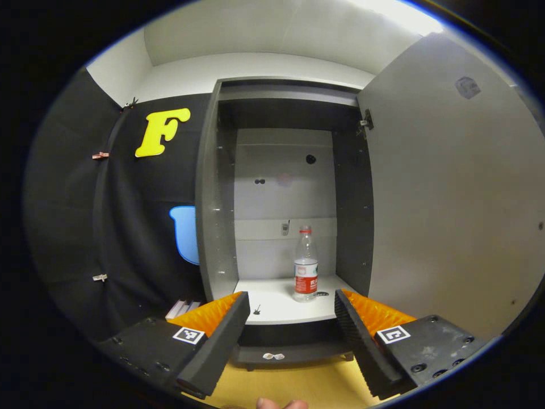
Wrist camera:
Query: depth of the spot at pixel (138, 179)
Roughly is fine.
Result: 72 cm
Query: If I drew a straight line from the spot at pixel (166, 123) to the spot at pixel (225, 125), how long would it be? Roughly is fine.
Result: 60 cm
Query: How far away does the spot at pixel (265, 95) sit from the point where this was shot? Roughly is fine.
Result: 37 cm
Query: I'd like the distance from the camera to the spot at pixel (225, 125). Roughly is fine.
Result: 45 cm
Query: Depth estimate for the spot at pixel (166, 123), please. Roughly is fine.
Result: 77 cm
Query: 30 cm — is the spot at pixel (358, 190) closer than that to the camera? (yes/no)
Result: no
